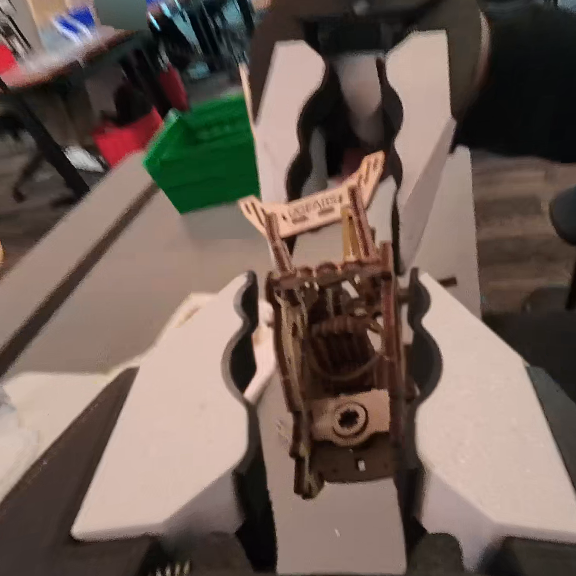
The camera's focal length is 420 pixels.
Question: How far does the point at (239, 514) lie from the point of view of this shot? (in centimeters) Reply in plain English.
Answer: The point at (239, 514) sits 7 centimeters from the camera.

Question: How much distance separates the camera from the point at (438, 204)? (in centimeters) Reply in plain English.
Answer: In camera coordinates, the point at (438, 204) has a depth of 54 centimeters.

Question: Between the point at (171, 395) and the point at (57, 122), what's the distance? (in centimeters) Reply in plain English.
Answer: A straight line from the point at (171, 395) to the point at (57, 122) would be 327 centimeters long.

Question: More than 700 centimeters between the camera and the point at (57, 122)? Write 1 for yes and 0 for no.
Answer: 0

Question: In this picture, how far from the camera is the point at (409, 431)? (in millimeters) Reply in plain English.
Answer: The point at (409, 431) lies at roughly 72 millimeters from the camera.

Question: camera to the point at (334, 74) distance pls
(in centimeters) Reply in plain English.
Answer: The point at (334, 74) sits 21 centimeters from the camera.

